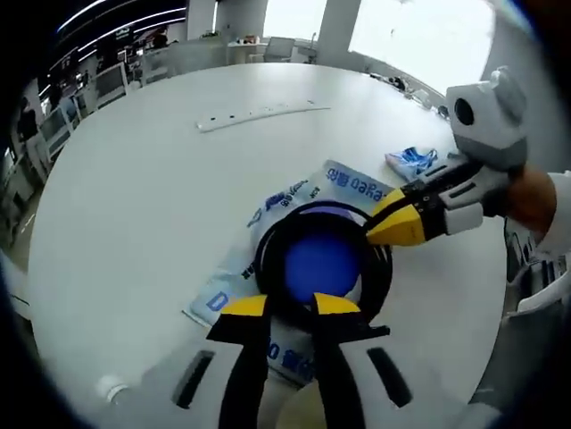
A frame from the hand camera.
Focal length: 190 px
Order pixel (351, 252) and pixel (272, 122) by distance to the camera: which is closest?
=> pixel (351, 252)
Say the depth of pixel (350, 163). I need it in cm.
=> 25.7
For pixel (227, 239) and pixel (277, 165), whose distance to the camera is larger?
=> pixel (277, 165)
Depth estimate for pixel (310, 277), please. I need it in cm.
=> 13.2
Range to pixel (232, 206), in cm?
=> 18.3
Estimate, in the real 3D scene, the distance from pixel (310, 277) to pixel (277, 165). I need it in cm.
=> 14.7
